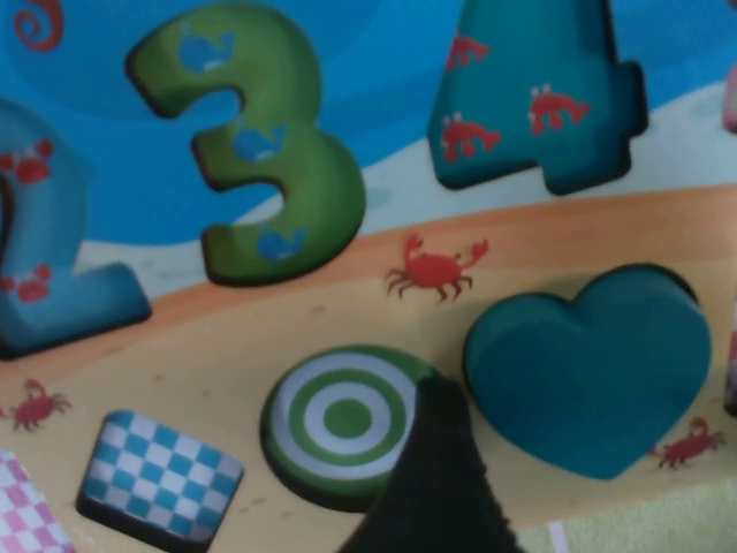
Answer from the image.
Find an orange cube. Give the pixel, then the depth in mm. I can't find the orange cube in this picture.
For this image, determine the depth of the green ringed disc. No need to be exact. The depth is 120 mm.
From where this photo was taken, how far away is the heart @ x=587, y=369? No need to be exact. That's 106 mm.
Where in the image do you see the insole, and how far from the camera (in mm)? I can't find the insole in this picture.
